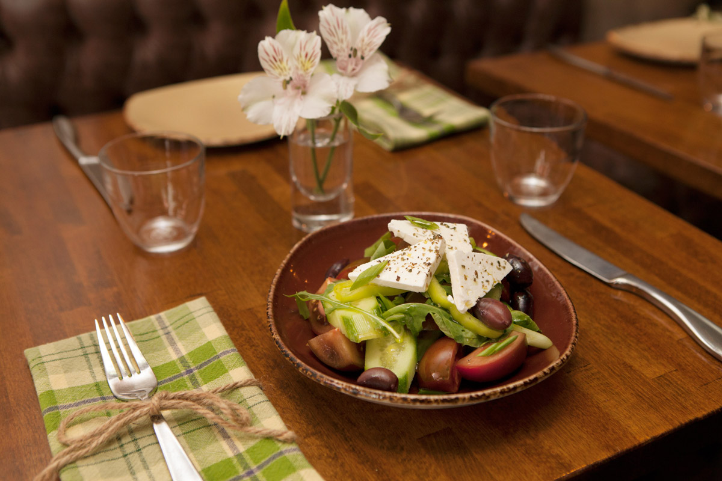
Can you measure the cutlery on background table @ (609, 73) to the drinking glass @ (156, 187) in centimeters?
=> 57.7cm
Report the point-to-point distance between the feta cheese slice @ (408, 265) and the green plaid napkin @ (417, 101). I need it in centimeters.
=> 42.8cm
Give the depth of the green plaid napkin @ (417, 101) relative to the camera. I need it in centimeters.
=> 100.1cm
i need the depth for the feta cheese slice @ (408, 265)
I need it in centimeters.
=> 60.6cm
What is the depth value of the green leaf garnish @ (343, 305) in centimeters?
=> 60.2cm
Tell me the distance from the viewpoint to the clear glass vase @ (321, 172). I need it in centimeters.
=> 76.0cm
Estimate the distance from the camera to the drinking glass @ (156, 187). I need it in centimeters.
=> 74.5cm
